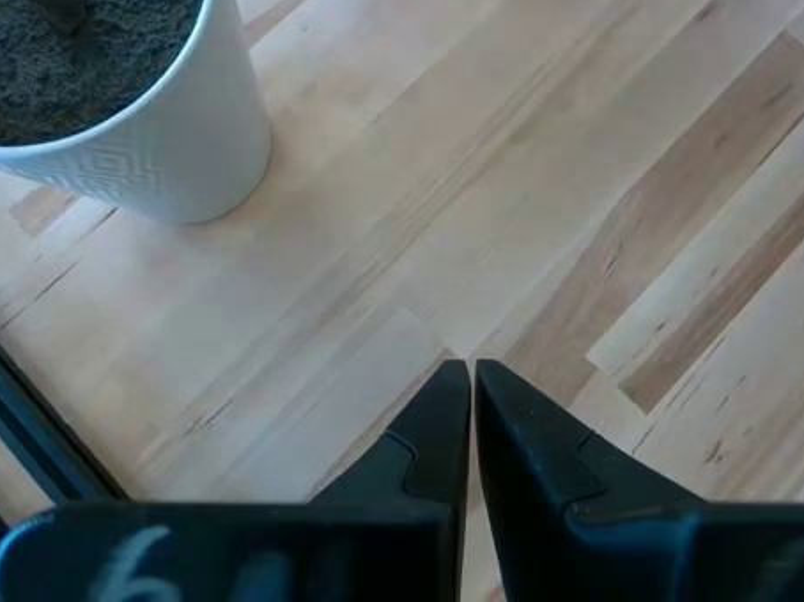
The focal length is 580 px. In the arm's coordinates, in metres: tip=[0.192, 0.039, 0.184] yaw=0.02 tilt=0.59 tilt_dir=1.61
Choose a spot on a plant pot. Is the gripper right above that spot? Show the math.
Plant pot: pixel (169, 160)
Going straight down, the gripper lands at: (450, 413)
Error right in the picture: about -0.114 m
Error up in the picture: about 0.098 m
Picture right, in the arm's axes = (cos(yaw), sin(yaw)) = (cos(0.02), sin(0.02)) = (1.000, 0.020)
Picture up, in the arm's axes = (-sin(yaw), cos(yaw)) = (-0.020, 1.000)
Move = error right * picture right + error up * picture up = -0.114 * (1.000, 0.020) + 0.098 * (-0.020, 1.000) = (-0.116, 0.096) m
Target = tip + move = (0.192, 0.039) + (-0.116, 0.096) = (0.076, 0.135) m
Distance to move = sqrt((-0.116)^2 + 0.096^2) = 0.151 m
Lined up (within 0.02 m)? 0.151 >= 0.02, so no
